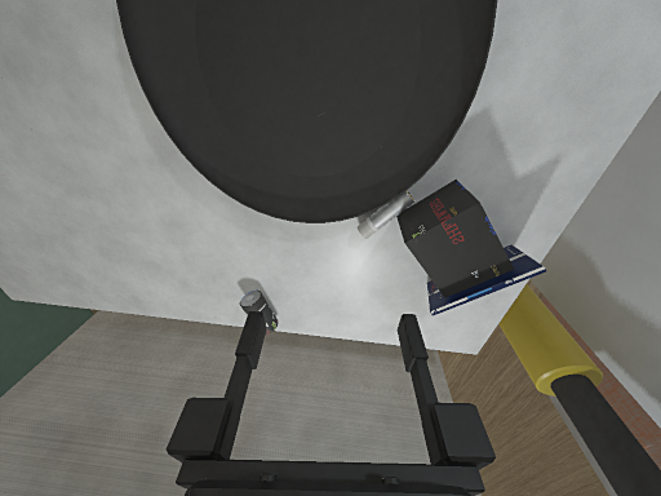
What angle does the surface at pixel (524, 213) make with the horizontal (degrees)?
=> 0 degrees
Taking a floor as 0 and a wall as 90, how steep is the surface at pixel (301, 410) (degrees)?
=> 90 degrees
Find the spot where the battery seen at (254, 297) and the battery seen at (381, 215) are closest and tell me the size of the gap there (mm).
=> 170 millimetres
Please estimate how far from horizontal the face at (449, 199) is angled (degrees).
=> 90 degrees
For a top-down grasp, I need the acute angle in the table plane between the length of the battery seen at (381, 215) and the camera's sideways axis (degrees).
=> 46 degrees
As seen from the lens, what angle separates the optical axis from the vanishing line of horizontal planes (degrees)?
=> 56 degrees
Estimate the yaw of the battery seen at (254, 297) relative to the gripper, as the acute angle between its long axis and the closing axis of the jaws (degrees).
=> 73 degrees
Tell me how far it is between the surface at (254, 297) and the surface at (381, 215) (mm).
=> 210 millimetres
